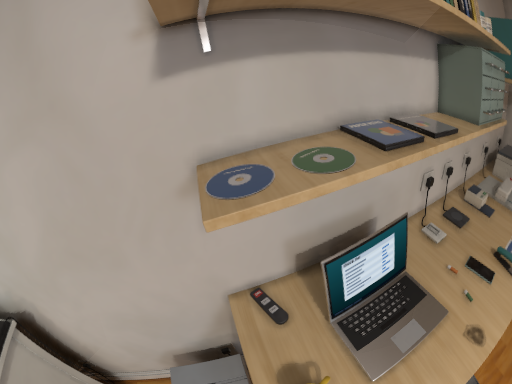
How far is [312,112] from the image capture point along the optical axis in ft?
1.604

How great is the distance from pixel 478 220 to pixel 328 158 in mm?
1001

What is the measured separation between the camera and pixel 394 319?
47.3 cm

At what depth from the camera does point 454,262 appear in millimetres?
560

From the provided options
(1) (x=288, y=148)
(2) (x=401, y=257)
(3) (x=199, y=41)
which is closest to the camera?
(3) (x=199, y=41)

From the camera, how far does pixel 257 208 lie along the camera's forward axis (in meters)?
0.298

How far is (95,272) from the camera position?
20.27 inches

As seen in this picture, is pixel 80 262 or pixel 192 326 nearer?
pixel 80 262

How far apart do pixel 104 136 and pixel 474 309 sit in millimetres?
1139

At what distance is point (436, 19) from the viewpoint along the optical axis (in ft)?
0.988

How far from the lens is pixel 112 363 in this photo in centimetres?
79.5

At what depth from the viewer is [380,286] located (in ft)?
1.851

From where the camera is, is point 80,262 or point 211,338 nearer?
point 80,262

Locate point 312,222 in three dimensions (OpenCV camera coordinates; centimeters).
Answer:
(17.1, 9.3, 64.9)

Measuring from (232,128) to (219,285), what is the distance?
0.492 meters

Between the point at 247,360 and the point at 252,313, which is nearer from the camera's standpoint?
the point at 247,360

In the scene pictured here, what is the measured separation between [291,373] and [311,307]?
0.722ft

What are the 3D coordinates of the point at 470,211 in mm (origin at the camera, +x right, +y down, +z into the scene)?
(1078, 98, 730)

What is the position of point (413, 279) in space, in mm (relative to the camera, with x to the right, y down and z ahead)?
(524, 291, 562)

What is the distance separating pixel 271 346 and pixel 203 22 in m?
0.800

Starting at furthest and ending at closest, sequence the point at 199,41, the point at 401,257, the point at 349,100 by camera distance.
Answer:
1. the point at 401,257
2. the point at 349,100
3. the point at 199,41

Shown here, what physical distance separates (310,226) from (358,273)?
0.206 m

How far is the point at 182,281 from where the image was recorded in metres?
0.617
